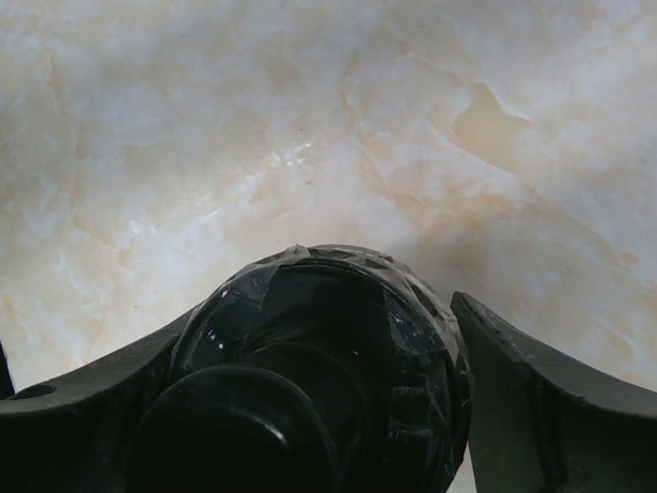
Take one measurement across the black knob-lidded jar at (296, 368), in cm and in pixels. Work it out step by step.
Actual span ≈ 6.5 cm
Edges: (171, 367), (468, 370)
Span in the image = √((468 − 171)² + (370 − 367)²) = 297 px
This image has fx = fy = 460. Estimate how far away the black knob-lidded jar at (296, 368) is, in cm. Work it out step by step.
Distance = focal length × actual span ÷ span in the image = 460 × 6.5 ÷ 297 = 10.1 cm
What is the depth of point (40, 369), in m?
0.209
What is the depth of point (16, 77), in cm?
22.9
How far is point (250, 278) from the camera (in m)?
0.106
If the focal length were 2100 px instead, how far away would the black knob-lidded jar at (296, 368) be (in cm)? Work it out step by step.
Distance = focal length × actual span ÷ span in the image = 2100 × 6.5 ÷ 297 = 46.0 cm
